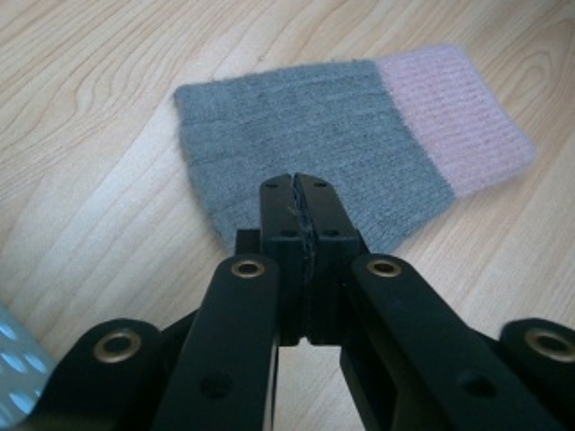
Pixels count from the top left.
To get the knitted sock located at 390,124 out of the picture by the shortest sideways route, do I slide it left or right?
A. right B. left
A
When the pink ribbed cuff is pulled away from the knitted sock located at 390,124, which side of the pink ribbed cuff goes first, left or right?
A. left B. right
B
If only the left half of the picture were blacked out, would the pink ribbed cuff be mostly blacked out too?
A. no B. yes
A
